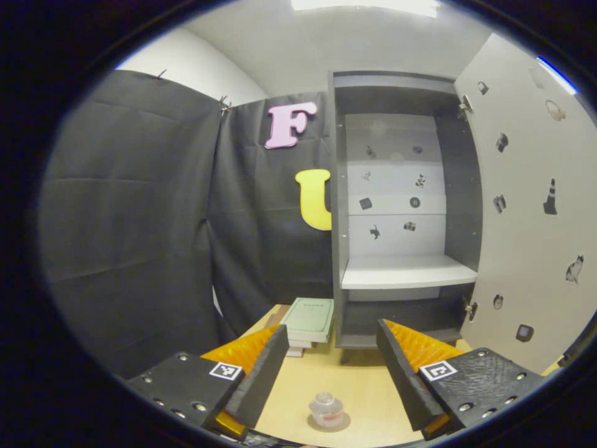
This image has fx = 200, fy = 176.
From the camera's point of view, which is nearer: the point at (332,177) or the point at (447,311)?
The point at (332,177).

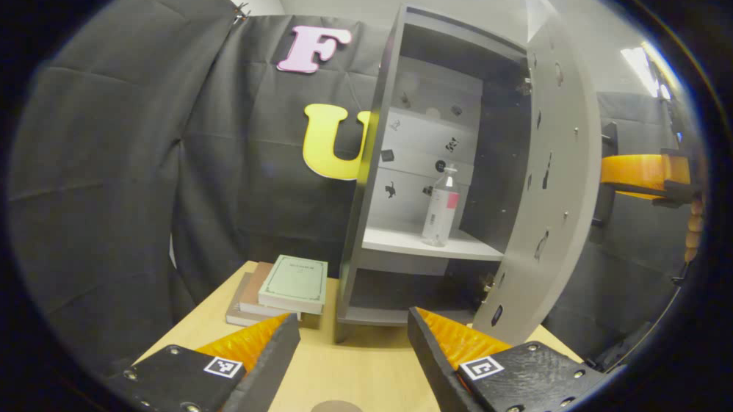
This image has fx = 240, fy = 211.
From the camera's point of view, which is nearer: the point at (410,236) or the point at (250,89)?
The point at (410,236).

